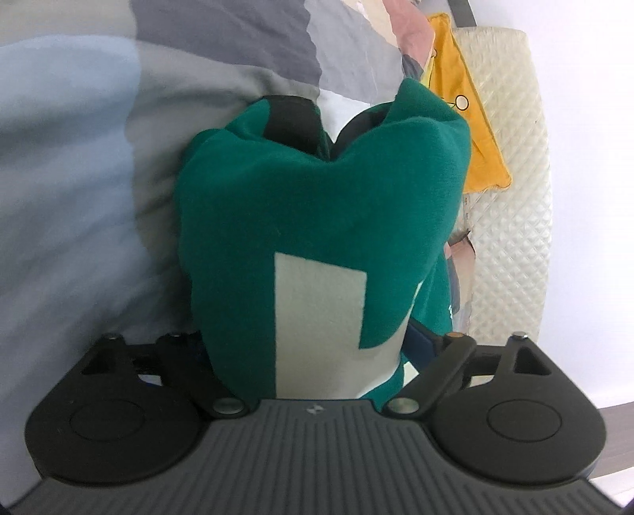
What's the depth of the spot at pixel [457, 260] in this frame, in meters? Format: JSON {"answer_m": 0.953}
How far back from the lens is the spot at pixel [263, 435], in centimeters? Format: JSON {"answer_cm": 5.2}
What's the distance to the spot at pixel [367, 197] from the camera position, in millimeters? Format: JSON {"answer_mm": 78}
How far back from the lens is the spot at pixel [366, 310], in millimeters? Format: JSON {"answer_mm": 88}
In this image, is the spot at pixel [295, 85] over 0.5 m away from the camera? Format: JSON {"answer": false}
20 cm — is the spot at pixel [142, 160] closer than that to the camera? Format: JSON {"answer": true}
